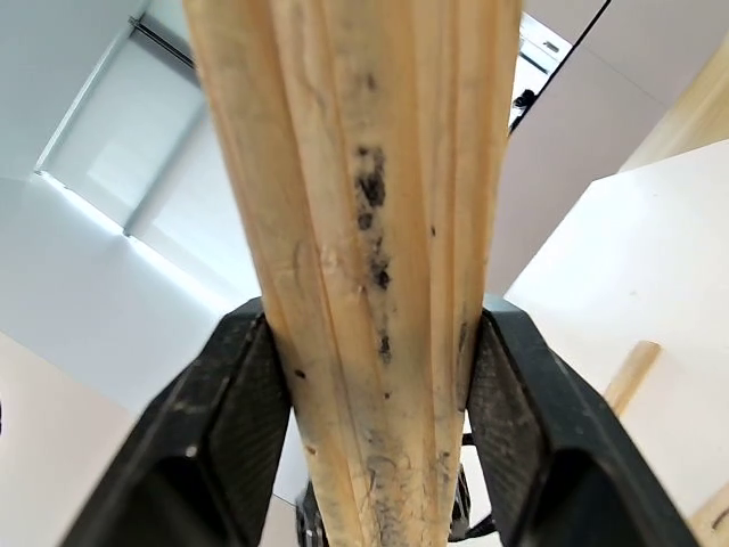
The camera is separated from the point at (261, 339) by 68 millimetres.
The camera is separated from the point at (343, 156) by 55 millimetres.
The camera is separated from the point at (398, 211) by 58 millimetres.
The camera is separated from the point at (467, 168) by 59 millimetres.
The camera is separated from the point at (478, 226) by 62 millimetres.
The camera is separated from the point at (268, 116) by 54 millimetres.
